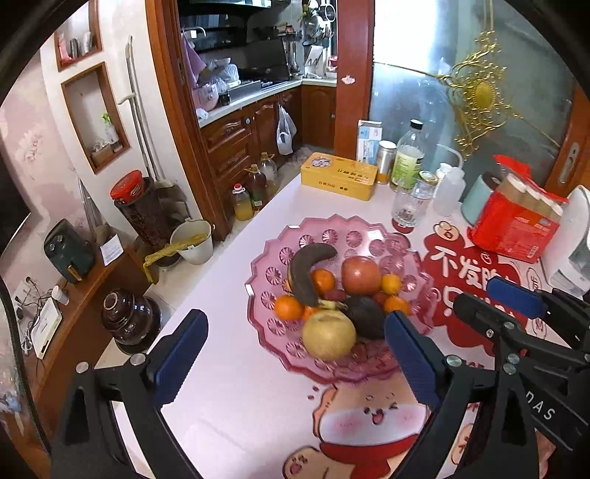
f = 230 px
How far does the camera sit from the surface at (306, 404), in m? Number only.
0.260
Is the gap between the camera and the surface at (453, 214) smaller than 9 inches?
nope
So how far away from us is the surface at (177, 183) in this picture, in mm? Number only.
1164
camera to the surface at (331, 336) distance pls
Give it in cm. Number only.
24.4
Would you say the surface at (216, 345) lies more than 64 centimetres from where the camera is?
nope
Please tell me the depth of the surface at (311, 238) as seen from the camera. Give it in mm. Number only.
389
